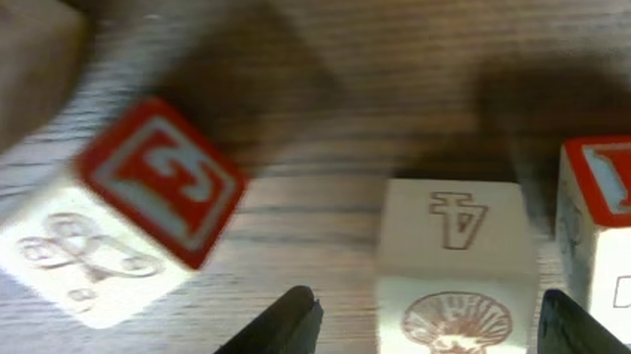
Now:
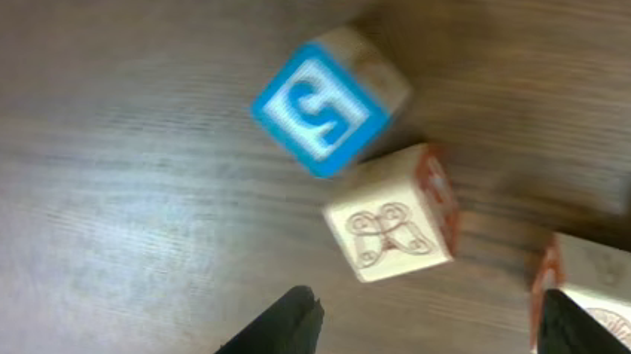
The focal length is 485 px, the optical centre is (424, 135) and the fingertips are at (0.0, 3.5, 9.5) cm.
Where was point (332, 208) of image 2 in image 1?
out of view
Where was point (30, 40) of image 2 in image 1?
out of view
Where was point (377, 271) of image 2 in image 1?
[109, 309]
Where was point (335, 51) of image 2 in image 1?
out of view
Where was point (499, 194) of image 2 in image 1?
[292, 144]
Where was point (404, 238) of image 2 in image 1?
[110, 260]
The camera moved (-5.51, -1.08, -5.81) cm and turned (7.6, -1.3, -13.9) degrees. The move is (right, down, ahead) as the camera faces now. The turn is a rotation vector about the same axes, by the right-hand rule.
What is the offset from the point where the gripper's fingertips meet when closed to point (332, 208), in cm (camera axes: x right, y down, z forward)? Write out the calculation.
Same point in image 1: out of view, so can't triangulate
Estimated depth ≈ 14.6 cm
Right of the camera = (x - centre x) * depth / focal length = (332 - 424) * 14.6 / 485 = -2.8 cm
Down from the camera = (y - centre y) * depth / focal length = (208 - 135) * 14.6 / 485 = 2.2 cm
From the fingertips = (right, down, depth) - fingertips = (-2.8, 2.2, 14.6) - (0.0, 3.5, 9.5) = (-2.8, -1.3, 5.1) cm
Would the fingertips close on that exact spot? no
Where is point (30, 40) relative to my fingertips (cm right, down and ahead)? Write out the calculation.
Same point in image 1: out of view, so can't triangulate
Estimated depth ≈ 18.0 cm
Right of the camera ≈ -14.8 cm
Down from the camera ≈ -3.6 cm
From the fingertips = (right, down, depth) - fingertips = (-14.8, -3.6, 18.0) - (0.0, 3.5, 9.5) = (-14.8, -7.1, 8.5) cm
Would the fingertips close on that exact spot? no
